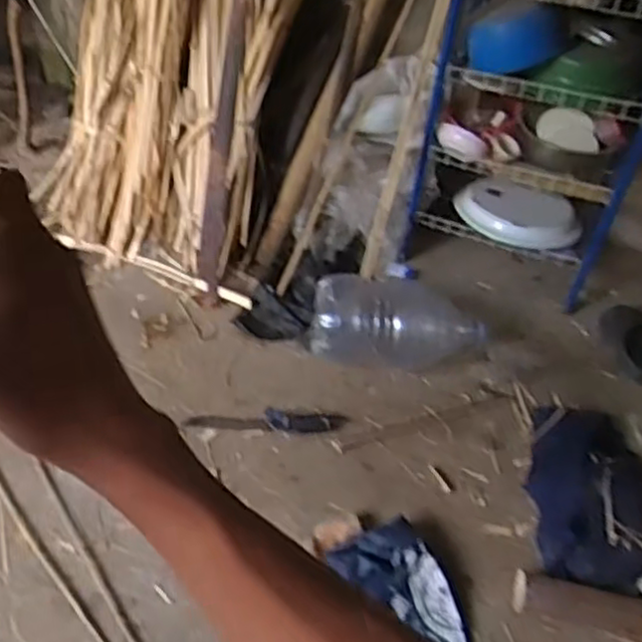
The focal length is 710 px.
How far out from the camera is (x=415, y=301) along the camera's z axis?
189.3 centimetres

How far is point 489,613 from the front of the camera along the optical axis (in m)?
1.542

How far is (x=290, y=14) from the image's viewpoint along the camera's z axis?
1875 mm

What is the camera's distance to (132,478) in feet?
0.972

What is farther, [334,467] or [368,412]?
[368,412]

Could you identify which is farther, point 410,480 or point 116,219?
point 116,219

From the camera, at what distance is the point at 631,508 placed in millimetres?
1615

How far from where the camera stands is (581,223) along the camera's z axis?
6.903 ft

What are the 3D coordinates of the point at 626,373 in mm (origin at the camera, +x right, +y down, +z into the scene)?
(886, 148, 2143)

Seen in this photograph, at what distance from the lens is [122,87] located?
6.694 ft

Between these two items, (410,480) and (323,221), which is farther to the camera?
(323,221)

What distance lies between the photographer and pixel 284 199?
211.3 centimetres

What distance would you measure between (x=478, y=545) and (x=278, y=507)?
446 millimetres

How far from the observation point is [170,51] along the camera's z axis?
75.83 inches

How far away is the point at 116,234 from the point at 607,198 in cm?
141.5

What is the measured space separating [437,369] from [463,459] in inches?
9.46

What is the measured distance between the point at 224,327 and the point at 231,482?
50.7cm

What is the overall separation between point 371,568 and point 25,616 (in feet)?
2.347

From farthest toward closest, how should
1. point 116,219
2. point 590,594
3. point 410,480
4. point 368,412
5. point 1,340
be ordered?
point 116,219
point 368,412
point 410,480
point 590,594
point 1,340

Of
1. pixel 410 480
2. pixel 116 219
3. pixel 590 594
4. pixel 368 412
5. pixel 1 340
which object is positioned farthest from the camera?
pixel 116 219

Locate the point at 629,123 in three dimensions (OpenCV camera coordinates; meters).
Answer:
(0.747, -0.482, 1.737)

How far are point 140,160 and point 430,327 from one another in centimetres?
98.0

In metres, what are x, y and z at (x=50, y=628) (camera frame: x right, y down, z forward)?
(-0.546, 0.614, 1.448)
